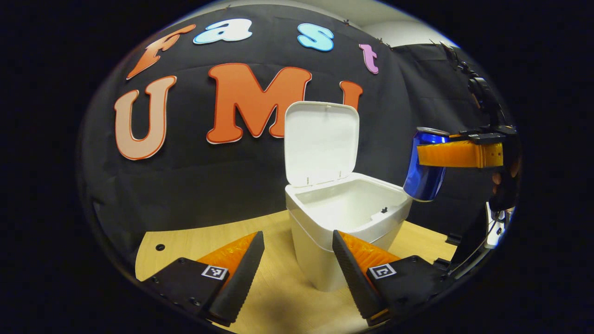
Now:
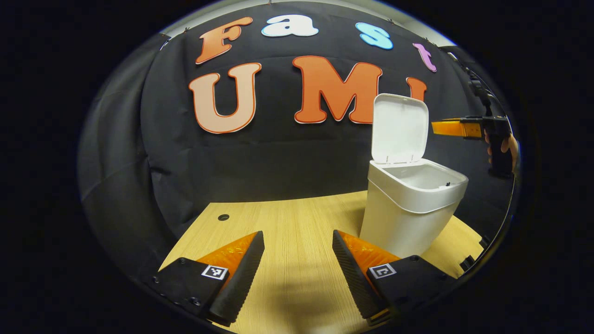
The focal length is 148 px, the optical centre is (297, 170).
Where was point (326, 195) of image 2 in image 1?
[255, 217]
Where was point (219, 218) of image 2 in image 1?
[156, 248]
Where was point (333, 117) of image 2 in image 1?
[250, 133]
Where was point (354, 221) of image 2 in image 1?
[290, 243]
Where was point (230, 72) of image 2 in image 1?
[147, 88]
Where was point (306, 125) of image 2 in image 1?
[220, 145]
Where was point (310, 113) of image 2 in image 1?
[224, 131]
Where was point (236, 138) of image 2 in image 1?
[151, 164]
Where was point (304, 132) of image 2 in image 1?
[220, 153]
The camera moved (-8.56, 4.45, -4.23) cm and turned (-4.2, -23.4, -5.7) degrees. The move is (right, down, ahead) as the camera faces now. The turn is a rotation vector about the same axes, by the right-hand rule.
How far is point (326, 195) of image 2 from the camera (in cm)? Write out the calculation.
In image 1: (255, 217)
Lens distortion: too large to triangulate
Depth ≈ 69.1 cm
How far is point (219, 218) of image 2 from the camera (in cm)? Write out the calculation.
In image 1: (156, 248)
Lens distortion: too large to triangulate
Depth ≈ 56.4 cm
